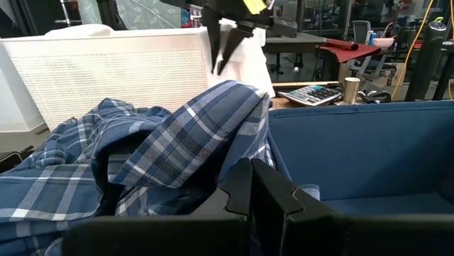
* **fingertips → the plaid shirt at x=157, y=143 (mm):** 45
